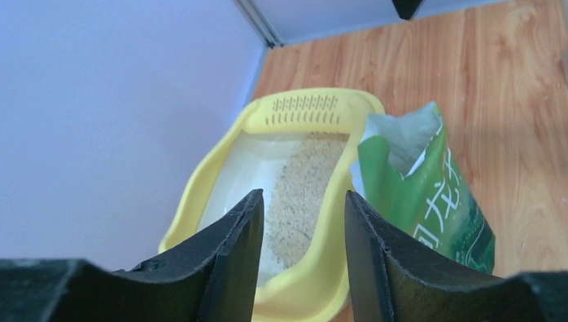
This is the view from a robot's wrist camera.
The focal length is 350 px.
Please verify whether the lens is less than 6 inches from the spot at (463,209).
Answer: No
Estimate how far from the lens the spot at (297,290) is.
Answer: 14.7 inches
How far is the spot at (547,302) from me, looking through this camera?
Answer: 1.2 inches
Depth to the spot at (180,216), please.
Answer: 20.2 inches
